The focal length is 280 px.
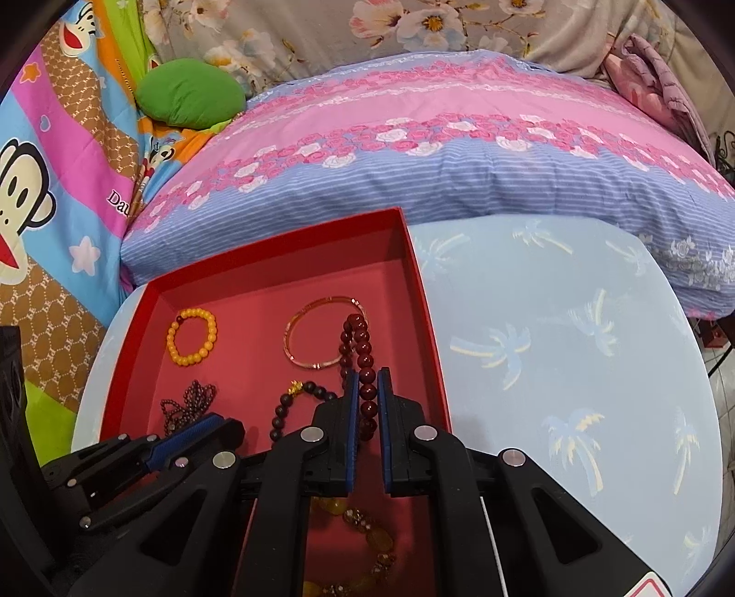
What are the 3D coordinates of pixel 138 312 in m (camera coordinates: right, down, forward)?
(-0.206, 0.002, 0.194)

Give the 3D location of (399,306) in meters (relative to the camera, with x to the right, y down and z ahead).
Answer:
(0.021, -0.002, 0.192)

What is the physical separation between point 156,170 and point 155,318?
1.425ft

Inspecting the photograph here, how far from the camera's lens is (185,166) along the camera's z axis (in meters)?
0.455

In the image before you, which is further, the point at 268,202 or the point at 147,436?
the point at 268,202

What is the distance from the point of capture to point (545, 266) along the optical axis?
183mm

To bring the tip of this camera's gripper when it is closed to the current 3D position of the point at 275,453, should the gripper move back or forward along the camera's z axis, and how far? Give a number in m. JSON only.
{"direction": "back", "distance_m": 0.060}

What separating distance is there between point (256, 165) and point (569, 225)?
1.231 feet

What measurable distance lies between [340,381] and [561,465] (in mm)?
141

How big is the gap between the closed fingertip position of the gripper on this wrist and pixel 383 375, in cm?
2.0

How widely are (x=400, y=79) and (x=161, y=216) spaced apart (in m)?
0.584

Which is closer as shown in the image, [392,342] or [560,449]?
[560,449]

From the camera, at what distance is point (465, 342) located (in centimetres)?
16.6

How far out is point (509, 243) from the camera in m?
0.203

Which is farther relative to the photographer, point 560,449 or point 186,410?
point 186,410

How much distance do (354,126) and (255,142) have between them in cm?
19.0

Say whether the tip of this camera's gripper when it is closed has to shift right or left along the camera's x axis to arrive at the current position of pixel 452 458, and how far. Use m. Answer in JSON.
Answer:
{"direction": "right", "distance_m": 0.021}

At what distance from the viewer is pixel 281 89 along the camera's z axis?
69.5 centimetres

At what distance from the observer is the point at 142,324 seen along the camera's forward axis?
0.642 ft

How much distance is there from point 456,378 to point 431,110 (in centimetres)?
37.4

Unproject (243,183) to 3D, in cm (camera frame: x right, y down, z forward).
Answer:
(-15.3, -15.2, 29.8)

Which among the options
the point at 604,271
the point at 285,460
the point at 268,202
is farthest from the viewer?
the point at 268,202

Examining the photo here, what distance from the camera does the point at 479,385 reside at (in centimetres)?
14.8

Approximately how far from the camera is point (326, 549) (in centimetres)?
11.0

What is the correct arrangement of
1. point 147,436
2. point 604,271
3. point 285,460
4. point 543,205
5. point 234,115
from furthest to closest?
point 234,115
point 543,205
point 604,271
point 147,436
point 285,460

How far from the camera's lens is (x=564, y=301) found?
16.3cm

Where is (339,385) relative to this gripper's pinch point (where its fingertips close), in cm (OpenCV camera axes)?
(-1.9, 1.0, 4.0)
